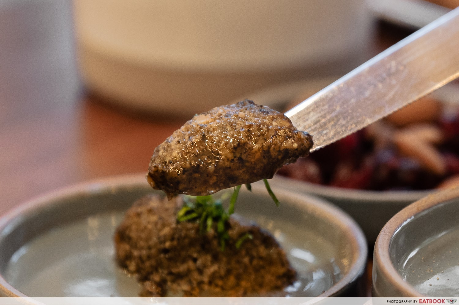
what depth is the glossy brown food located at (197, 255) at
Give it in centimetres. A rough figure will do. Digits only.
25
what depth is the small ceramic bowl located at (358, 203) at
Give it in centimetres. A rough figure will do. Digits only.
28
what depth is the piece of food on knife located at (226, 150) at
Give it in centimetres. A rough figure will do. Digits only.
22
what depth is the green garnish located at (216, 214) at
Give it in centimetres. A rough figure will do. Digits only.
25
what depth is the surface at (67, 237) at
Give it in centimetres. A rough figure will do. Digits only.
27
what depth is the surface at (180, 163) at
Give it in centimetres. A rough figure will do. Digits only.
21
